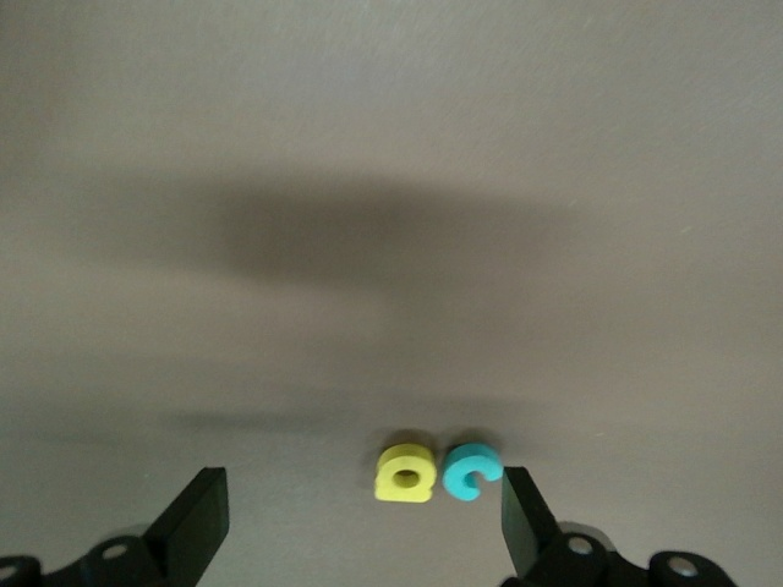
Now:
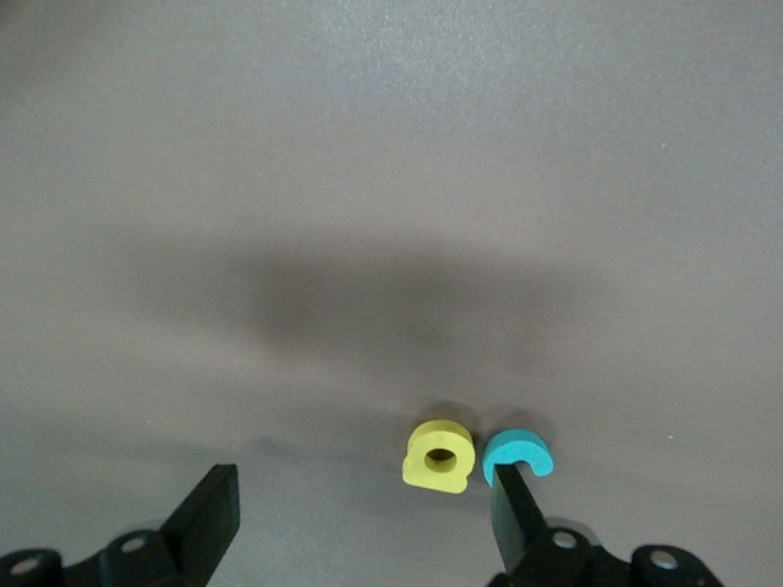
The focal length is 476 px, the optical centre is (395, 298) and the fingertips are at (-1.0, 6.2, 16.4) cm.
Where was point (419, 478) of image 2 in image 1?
[388, 494]
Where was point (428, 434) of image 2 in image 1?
[394, 459]
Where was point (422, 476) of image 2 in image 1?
[391, 492]
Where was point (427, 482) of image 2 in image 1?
[395, 496]
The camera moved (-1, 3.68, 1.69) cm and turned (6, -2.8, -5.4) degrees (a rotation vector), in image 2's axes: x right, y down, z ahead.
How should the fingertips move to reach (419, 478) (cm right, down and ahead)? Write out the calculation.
Same point in image 1: (388, 494)
Lens distortion: small
With the camera's turn undone = (388, 494) rotated by (-6, 2.8, 5.4) degrees = (390, 554)
Shift in y = 554 - 478 = 76 px
Pixels from centre = 554 - 298 = 256 px
Depth = (focal length · move down - pixels from centre · move ahead) / shift = (476 · 3.68 - 256 · 1.69) / 76 = (1751.68 - 432.64) / 76 = 1319.04 / 76 = 17.4 cm
Right of the camera = (x - centre x) · depth / focal length = (419 - 395) · 17.4 / 476 = 0.9 cm
Down from the camera = (y - centre y) · depth / focal length = (478 - 298) · 17.4 / 476 = 6.6 cm
From the fingertips = (right, down, depth) - fingertips = (0.9, 6.6, 17.4) - (-1.0, 6.2, 16.4) = (1.9, 0.4, 1.0) cm
Is that point where the fingertips would close? maybe
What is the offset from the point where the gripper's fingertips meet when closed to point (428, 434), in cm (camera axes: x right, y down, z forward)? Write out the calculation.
Same point in image 1: (394, 459)
Lens distortion: small
With the camera's turn undone = (394, 459) rotated by (-6, 2.8, 5.4) degrees = (399, 517)
Shift in y = 517 - 434 = 83 px
Pixels from centre = 517 - 298 = 219 px
Depth = (focal length · move down - pixels from centre · move ahead) / shift = (476 · 3.68 - 219 · 1.69) / 83 = (1751.68 - 370.11) / 83 = 1381.57 / 83 = 16.6 cm
Right of the camera = (x - centre x) · depth / focal length = (428 - 395) · 16.6 / 476 = 1.2 cm
Down from the camera = (y - centre y) · depth / focal length = (434 - 298) · 16.6 / 476 = 4.7 cm
From the fingertips = (right, down, depth) - fingertips = (1.2, 4.7, 16.6) - (-1.0, 6.2, 16.4) = (2.2, -1.5, 0.2) cm
Is that point where the fingertips would close? maybe
